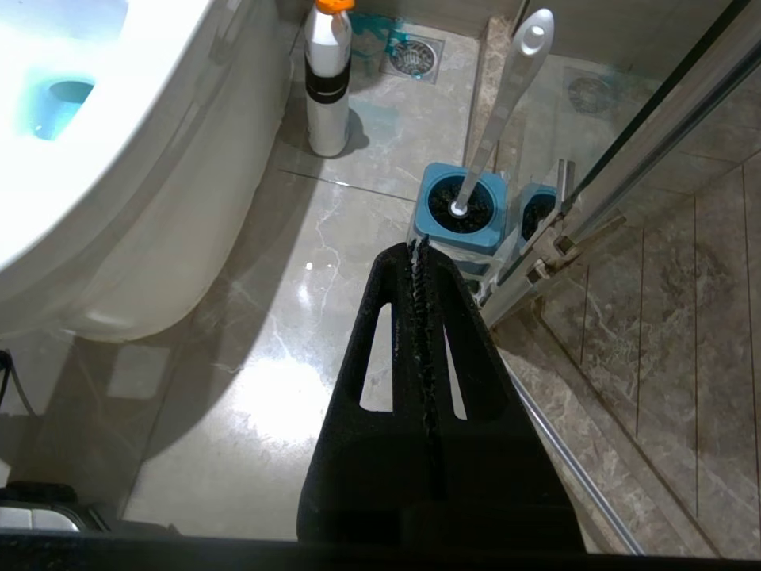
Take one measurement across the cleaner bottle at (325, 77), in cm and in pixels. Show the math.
Actual size ≈ 5.6 cm
Opposite edges: (306, 77), (349, 78)
Apparent size = sqrt((349 - 306)^2 + (78 - 77)^2) = 43 px
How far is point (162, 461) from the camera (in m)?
0.648
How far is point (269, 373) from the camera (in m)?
0.692
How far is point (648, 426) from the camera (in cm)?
66.4
